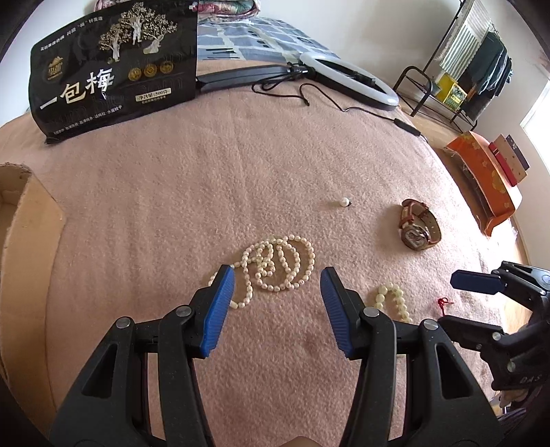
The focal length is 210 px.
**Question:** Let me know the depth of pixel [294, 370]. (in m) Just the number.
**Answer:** 0.116

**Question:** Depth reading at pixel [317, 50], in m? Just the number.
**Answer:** 0.588

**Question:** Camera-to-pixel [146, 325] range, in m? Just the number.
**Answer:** 0.068

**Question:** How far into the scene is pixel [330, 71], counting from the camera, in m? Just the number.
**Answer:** 0.328

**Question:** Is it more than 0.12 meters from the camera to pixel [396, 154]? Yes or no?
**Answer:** yes

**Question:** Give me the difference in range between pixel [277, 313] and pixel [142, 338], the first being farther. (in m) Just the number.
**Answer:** 0.073

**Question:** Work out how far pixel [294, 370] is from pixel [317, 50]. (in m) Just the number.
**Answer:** 0.865

